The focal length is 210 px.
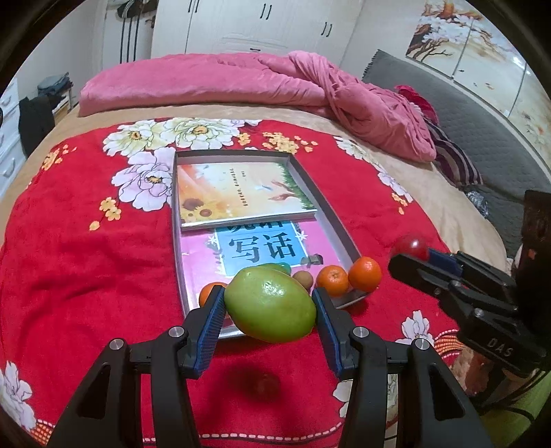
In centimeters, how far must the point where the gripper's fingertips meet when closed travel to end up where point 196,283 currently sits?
12.5

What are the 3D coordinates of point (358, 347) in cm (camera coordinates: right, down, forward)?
(3.4, 4.3, 6.9)

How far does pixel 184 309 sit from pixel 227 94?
0.656 metres

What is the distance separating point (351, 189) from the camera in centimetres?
41.3

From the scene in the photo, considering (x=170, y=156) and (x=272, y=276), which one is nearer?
(x=272, y=276)

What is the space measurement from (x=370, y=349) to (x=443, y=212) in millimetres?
687

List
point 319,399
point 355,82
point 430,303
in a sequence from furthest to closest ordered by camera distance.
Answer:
point 355,82 → point 430,303 → point 319,399

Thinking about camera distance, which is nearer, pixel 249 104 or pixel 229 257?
pixel 229 257

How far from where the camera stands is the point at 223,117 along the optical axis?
513mm

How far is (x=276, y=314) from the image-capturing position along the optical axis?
9.5 centimetres

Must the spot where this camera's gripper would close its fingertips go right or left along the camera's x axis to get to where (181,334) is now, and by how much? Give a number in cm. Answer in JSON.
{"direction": "left", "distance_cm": 3.6}

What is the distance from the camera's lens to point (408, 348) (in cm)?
6.5

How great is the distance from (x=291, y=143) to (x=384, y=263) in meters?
0.325

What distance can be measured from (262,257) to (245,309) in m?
0.169

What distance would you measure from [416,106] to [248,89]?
1.337 m

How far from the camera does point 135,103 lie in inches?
18.32

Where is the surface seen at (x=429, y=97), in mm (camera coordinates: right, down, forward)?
(1242, -1085, 1045)

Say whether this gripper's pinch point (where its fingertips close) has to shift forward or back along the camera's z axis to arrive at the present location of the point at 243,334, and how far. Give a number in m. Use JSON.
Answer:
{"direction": "forward", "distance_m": 0.042}

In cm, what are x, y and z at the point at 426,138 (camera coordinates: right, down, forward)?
(80.7, -50.7, 80.4)

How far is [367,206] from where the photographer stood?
1.284 feet

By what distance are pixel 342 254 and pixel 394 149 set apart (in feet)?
2.100

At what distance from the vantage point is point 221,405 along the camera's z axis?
150 millimetres

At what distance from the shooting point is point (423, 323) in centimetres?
25.3

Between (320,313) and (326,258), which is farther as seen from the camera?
(326,258)

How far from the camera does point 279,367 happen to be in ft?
0.619

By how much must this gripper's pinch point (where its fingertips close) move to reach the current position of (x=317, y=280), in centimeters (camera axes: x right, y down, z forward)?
(5.5, 1.8, 11.4)

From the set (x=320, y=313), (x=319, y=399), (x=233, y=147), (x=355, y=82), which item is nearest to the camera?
(x=320, y=313)
